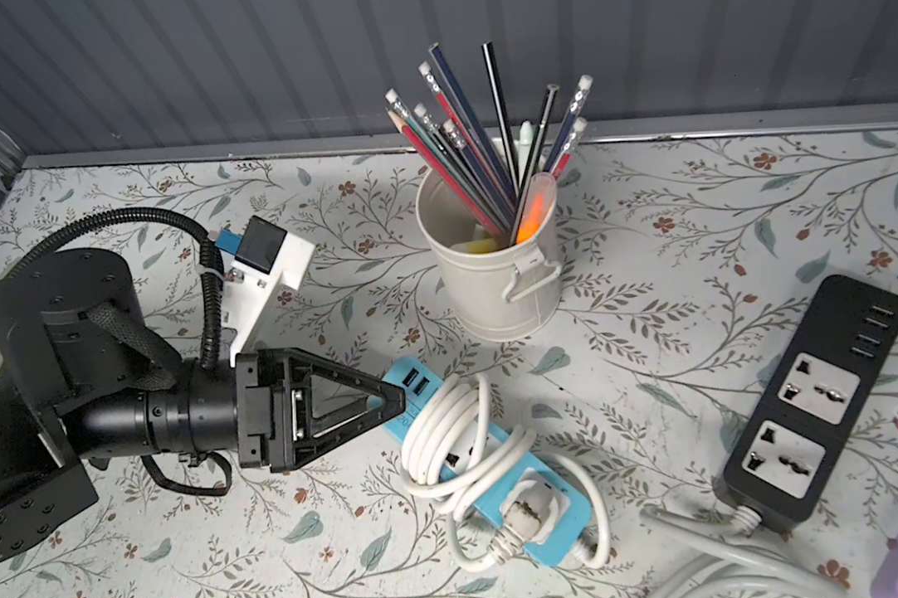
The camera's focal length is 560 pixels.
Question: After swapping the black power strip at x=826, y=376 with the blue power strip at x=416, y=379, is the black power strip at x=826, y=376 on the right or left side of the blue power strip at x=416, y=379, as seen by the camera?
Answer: left

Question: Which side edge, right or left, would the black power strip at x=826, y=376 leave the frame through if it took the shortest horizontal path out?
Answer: right

